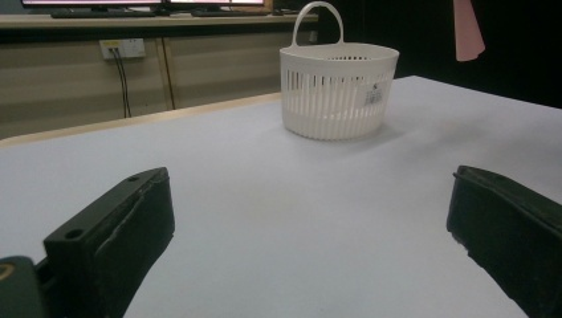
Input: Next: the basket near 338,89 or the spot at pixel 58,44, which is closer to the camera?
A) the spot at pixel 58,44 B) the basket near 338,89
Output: B
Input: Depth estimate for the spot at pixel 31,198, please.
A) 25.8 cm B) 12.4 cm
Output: A
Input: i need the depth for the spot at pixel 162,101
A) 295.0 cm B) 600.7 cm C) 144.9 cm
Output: C
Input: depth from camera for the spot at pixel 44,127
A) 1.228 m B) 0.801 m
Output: A
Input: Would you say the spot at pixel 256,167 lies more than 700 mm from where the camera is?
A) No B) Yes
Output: A
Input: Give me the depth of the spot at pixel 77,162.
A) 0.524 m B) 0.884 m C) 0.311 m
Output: C
